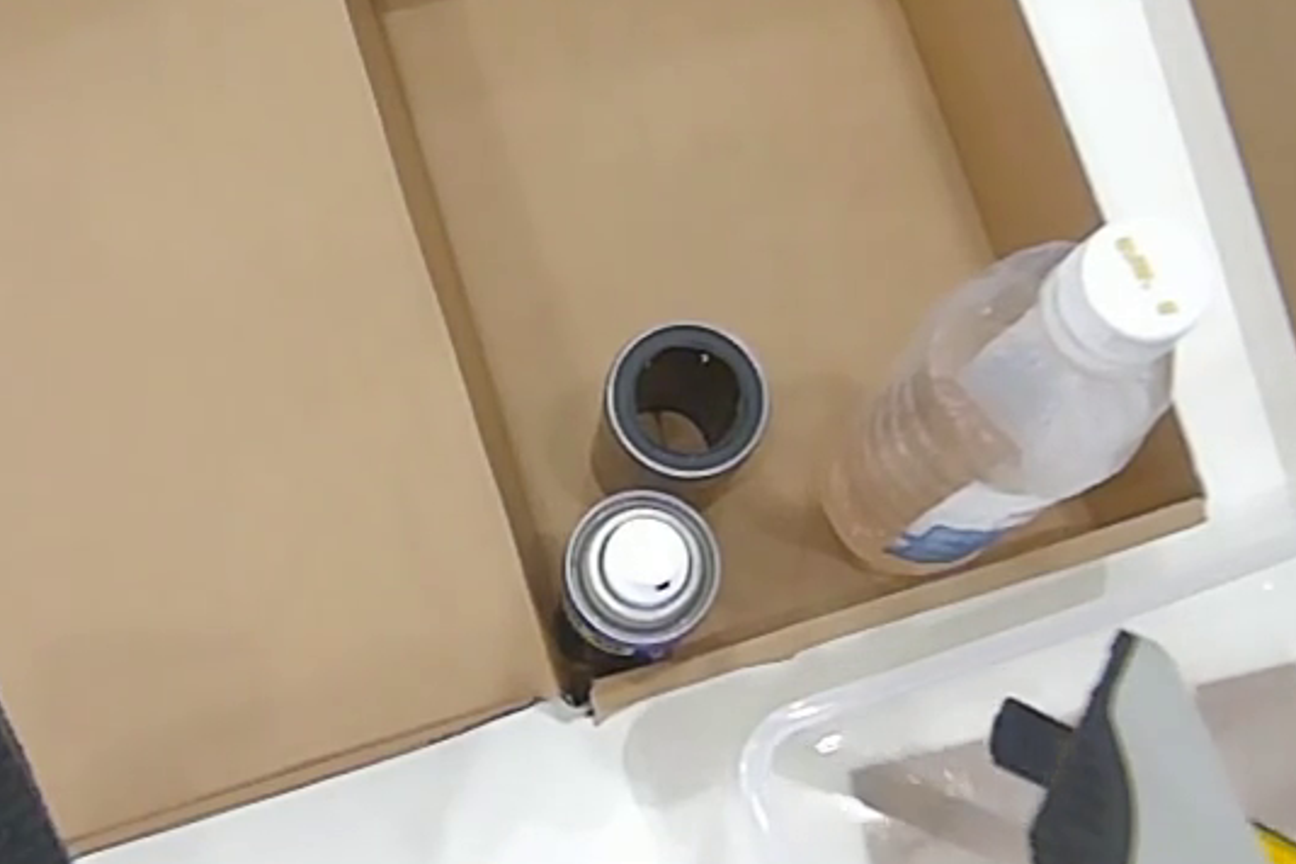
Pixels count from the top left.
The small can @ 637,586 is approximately 4.3 centimetres in width.
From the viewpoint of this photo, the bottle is 27.8 centimetres away.
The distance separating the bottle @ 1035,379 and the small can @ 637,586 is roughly 11.4 centimetres.
